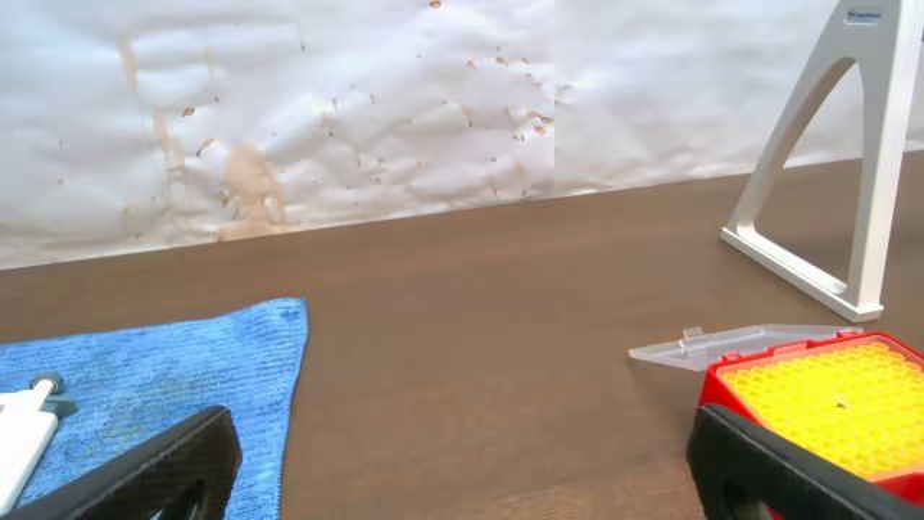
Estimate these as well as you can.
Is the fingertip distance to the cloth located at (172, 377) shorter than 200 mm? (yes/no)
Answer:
no
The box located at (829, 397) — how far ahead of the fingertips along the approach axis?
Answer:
130 mm in the pointing direction.
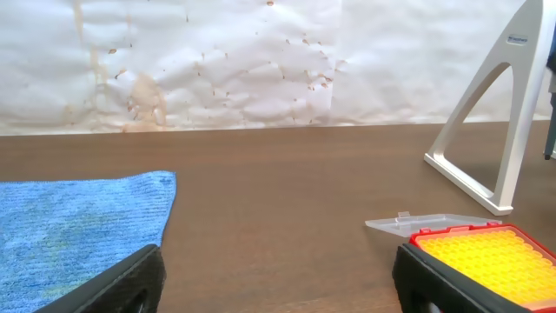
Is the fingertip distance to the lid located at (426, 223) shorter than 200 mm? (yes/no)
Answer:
no
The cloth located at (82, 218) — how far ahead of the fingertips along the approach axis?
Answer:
191 mm in the pointing direction.
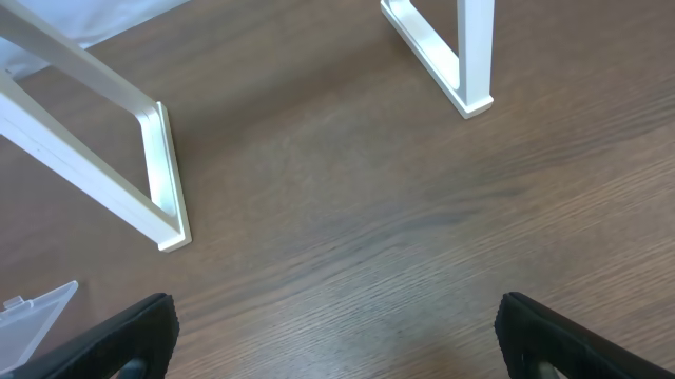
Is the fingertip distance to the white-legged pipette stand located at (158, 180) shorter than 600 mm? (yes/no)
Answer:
yes
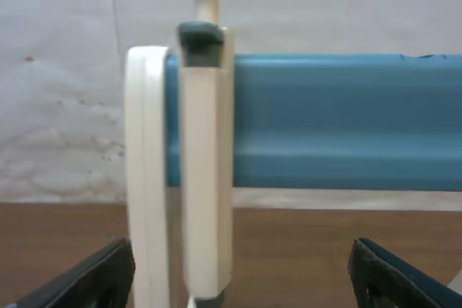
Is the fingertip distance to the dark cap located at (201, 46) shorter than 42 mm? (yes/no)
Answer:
no
